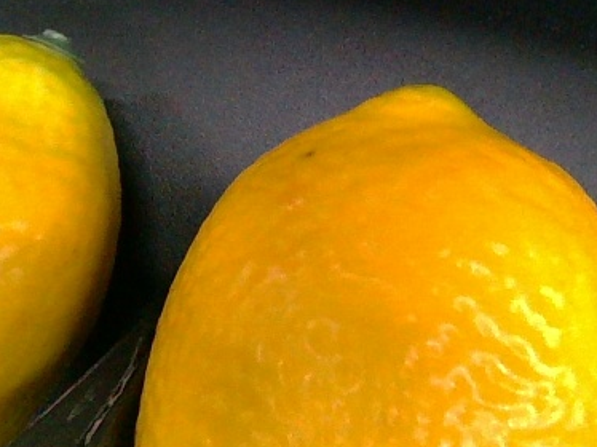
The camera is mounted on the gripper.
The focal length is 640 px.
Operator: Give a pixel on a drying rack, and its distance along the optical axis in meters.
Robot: I don't see any drying rack in this image.
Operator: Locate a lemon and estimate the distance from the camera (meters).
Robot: (412, 288), 0.06 m
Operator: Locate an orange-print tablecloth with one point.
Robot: No orange-print tablecloth in view, so I can't say.
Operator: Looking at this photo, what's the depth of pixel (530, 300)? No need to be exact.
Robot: Pixel (530, 300) lies at roughly 0.06 m from the camera.
